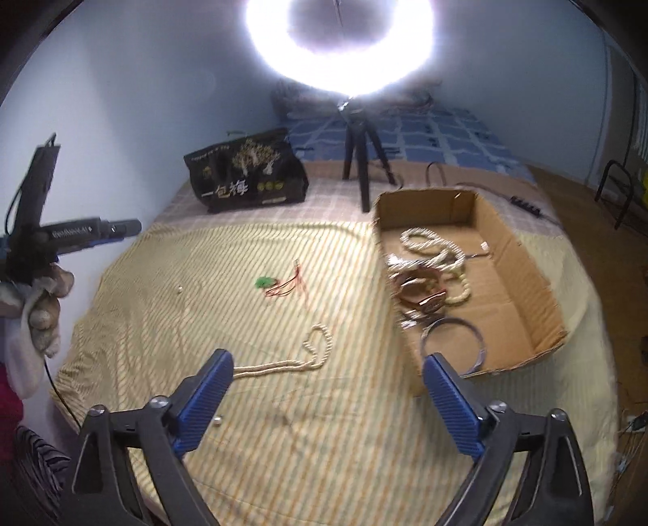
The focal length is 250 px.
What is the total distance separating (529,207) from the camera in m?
0.356

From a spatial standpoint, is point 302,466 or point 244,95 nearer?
point 302,466

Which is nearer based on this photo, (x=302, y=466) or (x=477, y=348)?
(x=302, y=466)

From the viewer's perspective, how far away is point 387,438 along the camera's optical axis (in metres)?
0.191

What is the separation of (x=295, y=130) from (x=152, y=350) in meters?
0.945

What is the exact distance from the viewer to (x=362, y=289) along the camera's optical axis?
30.6 cm

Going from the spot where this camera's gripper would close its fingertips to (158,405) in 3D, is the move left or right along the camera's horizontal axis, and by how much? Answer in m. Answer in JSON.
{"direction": "left", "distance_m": 0.058}

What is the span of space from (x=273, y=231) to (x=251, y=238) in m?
0.040

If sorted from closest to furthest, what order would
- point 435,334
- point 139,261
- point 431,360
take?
point 431,360, point 435,334, point 139,261

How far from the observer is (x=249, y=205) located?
47.5 centimetres

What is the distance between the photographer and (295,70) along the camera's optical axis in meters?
0.282

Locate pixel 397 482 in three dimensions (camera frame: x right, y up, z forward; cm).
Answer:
(6.4, -18.0, 16.1)

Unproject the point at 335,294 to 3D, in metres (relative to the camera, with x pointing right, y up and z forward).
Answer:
(0.012, -0.017, 0.307)

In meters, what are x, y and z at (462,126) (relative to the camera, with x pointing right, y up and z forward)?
(0.586, 0.665, 0.801)

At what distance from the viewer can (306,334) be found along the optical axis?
0.276m

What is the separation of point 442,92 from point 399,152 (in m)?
1.053

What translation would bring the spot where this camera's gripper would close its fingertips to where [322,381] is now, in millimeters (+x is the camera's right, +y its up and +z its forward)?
(-5, -66, 110)

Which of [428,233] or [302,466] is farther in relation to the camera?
[428,233]

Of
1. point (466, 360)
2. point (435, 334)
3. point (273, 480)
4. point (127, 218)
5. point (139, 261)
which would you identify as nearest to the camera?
point (273, 480)

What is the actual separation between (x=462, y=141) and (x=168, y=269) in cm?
92.6

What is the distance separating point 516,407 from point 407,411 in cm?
12.2

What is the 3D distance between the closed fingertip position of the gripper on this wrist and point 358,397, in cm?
12.5

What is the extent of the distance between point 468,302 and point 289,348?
8.50 inches

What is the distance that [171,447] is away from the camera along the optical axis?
1.90 inches

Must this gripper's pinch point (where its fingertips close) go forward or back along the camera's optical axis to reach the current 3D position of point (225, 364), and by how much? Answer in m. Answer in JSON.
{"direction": "back", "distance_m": 0.028}

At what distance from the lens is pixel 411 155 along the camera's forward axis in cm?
58.7

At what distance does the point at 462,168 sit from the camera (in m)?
0.492
